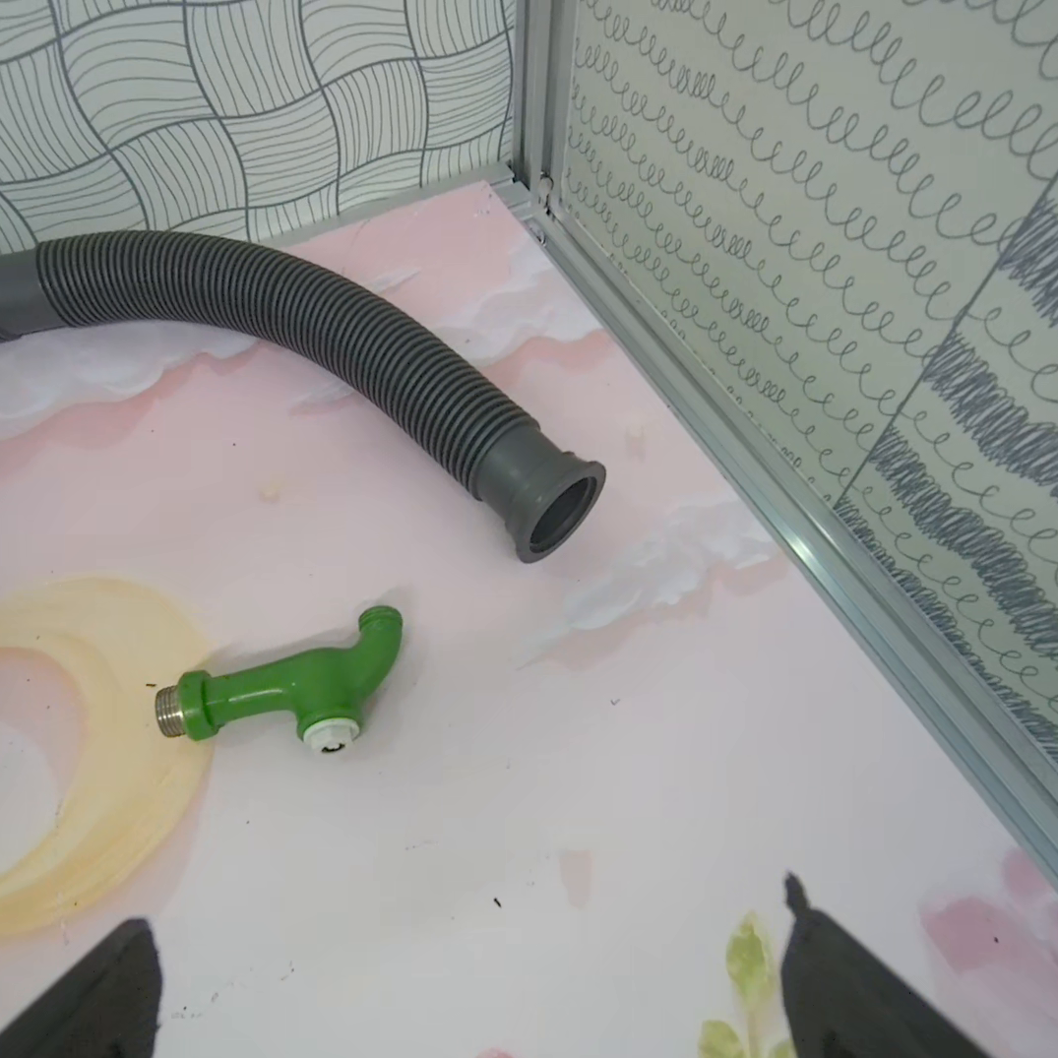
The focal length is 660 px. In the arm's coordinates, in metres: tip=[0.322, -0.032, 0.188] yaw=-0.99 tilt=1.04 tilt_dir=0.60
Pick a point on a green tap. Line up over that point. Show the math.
Green tap: at (313, 685)
Where the gripper would land: (486, 1009)
Offset right in the image: about -0.071 m
Offset up in the image: about 0.107 m
Image right, in the arm's axes = (cos(yaw), sin(yaw)) = (cos(-0.99), sin(-0.99)) = (0.549, -0.836)
Image up, in the arm's axes = (-sin(yaw), cos(yaw)) = (0.836, 0.549)
Move = offset right * image right + offset up * image up = -0.071 * (0.549, -0.836) + 0.107 * (0.836, 0.549) = (0.050, 0.118) m
Goal = tip + move = (0.322, -0.032) + (0.050, 0.118) = (0.372, 0.086) m
Length of the move = sqrt(0.050^2 + 0.118^2) = 0.128 m
Lined up before the move (within 0.02 m)? 0.128 >= 0.02, so no
